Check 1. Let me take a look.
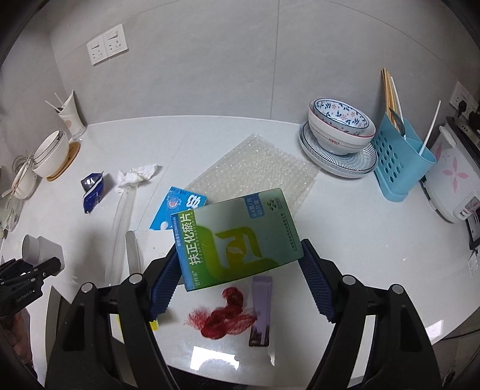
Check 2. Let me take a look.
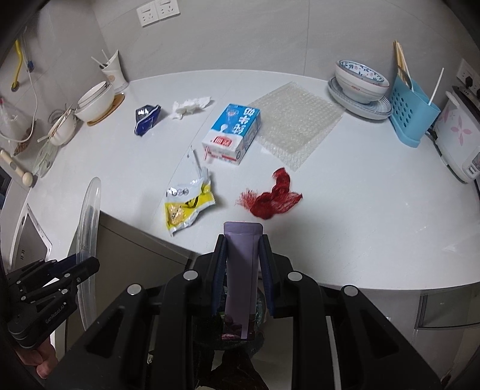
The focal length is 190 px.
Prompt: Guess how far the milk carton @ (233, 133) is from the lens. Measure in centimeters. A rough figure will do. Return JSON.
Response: {"result_cm": 29}

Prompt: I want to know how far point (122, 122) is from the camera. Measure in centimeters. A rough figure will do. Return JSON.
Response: {"result_cm": 43}

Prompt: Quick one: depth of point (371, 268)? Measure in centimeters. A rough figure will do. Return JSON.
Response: {"result_cm": 21}

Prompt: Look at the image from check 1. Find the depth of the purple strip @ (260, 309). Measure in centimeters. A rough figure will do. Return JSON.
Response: {"result_cm": 21}

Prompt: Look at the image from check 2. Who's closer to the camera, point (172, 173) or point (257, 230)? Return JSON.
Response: {"result": "point (257, 230)"}

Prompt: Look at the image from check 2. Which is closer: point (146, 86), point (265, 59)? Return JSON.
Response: {"result": "point (265, 59)"}

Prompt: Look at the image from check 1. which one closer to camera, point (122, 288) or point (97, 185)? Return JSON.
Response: {"result": "point (122, 288)"}

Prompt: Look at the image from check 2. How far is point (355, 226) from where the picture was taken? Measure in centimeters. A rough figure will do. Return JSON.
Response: {"result_cm": 24}

